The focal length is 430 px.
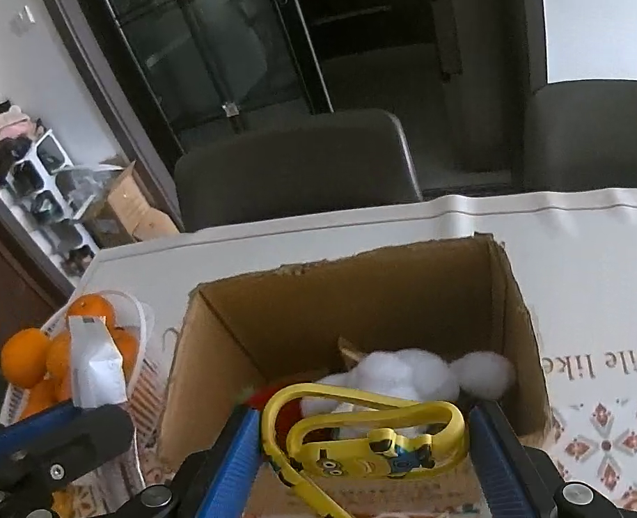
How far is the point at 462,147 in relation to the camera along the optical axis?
1641 mm

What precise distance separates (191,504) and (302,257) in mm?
488

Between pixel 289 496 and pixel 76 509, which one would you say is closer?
pixel 289 496

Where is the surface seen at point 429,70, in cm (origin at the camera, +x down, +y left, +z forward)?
(-124.2, -68.6, 254.3)

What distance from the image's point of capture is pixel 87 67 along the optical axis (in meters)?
1.34

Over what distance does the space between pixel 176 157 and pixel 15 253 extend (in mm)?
938

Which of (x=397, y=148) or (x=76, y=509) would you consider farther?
(x=397, y=148)

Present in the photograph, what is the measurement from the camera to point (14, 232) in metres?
1.63

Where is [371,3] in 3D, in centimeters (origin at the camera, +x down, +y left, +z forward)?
(-184.2, -32.5, 266.7)

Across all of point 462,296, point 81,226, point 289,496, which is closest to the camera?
point 289,496

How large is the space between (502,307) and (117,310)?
467 mm

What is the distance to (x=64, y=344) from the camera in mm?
407

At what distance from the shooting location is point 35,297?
186.1 centimetres

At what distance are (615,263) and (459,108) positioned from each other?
4.232ft

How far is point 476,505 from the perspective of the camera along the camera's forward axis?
0.28 metres

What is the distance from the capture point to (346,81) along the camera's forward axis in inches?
107.73

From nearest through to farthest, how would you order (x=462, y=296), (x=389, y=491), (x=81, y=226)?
1. (x=389, y=491)
2. (x=462, y=296)
3. (x=81, y=226)

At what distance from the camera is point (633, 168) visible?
1.570 ft

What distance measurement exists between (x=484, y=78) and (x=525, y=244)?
1.20 m

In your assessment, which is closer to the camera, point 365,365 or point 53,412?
point 53,412

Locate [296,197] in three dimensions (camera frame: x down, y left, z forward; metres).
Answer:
(-0.089, 0.033, 0.617)

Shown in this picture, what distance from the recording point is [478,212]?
0.51m

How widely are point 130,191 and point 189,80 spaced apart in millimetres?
528
